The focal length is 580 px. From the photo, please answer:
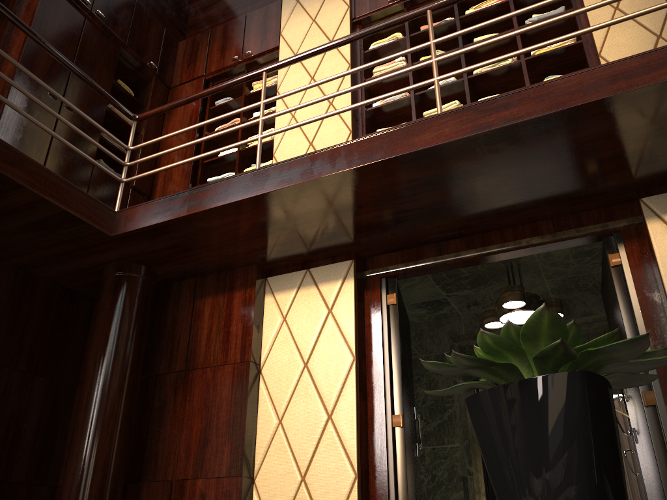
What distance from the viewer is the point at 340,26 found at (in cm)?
425

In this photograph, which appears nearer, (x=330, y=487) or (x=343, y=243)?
(x=330, y=487)

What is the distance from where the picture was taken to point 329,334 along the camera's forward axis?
3.20m

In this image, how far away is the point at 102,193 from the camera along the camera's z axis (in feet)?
13.3

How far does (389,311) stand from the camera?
3.29 metres

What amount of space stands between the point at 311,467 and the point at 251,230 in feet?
4.19

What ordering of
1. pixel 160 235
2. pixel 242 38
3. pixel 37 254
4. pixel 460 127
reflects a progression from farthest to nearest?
1. pixel 242 38
2. pixel 37 254
3. pixel 160 235
4. pixel 460 127

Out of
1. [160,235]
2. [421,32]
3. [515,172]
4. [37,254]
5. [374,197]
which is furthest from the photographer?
[421,32]

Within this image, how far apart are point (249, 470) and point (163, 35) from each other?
3.78 m

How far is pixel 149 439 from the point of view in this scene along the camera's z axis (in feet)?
11.0

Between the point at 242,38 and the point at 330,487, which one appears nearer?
the point at 330,487

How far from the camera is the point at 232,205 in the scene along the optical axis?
2.93m

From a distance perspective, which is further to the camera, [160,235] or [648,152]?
[160,235]

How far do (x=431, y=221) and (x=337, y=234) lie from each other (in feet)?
1.70

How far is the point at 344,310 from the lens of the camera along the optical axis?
3.23m

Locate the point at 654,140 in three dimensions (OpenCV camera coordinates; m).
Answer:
(1.37, -0.46, 2.46)

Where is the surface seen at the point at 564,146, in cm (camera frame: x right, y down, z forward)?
(100, -45, 250)

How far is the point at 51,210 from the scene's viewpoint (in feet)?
9.77

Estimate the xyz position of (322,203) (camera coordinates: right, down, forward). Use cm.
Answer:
(-5, -23, 291)

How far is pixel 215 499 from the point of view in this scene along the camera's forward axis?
118 inches

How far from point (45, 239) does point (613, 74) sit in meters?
2.96

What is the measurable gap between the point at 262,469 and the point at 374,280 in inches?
47.4

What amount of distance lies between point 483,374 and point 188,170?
4077 millimetres
